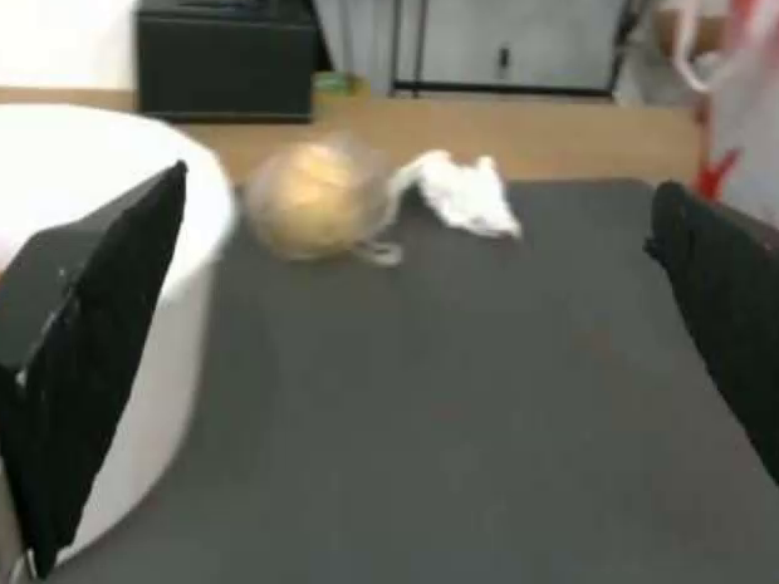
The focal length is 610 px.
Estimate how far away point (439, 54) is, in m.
3.378
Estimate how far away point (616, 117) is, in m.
0.902
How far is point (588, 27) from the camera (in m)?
3.543
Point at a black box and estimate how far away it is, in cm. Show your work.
Position in the image: (217, 59)
Edge pixels: (135, 55), (313, 66)
Size in the image = √((313 − 135)² + (66 − 55)²) = 178 px
Physical size ≈ 19.6 cm
Depth = focal length × physical size ÷ size in the image = 610 × 19.6 ÷ 178 = 67.2 cm
